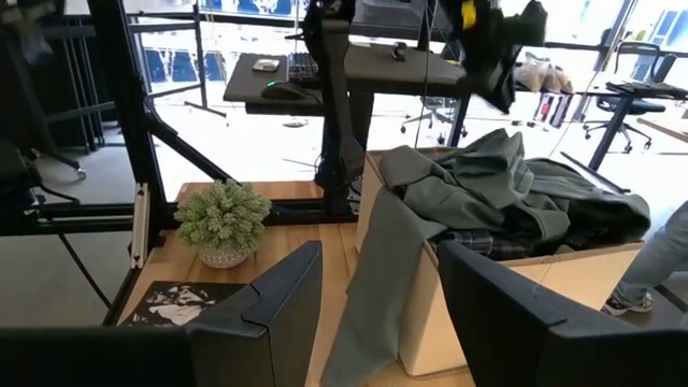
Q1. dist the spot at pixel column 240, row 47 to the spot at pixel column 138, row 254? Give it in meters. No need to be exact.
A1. about 3.32 m

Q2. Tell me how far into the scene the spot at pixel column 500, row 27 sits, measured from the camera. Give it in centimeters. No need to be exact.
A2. about 44 cm

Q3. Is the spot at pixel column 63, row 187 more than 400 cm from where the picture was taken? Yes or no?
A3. no

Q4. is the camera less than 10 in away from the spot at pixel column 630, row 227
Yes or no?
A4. no

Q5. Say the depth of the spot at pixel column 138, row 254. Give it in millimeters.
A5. about 626 mm

